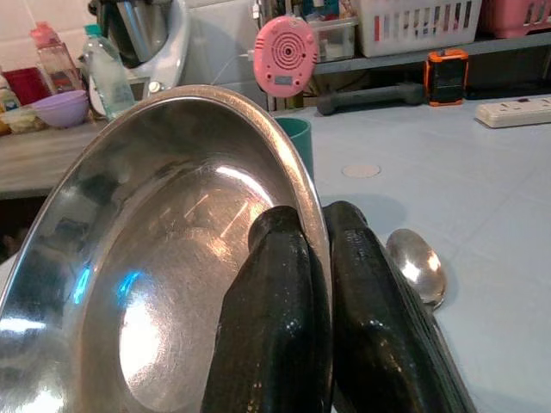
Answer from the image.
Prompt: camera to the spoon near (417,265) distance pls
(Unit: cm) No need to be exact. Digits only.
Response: 24

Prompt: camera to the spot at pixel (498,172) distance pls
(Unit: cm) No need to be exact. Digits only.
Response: 38

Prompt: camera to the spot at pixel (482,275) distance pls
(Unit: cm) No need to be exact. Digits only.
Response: 25

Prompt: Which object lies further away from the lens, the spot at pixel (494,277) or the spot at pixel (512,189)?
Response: spot at pixel (512,189)

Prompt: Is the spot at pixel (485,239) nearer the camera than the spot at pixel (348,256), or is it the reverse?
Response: spot at pixel (348,256)

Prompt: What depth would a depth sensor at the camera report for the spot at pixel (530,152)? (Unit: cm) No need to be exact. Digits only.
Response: 42

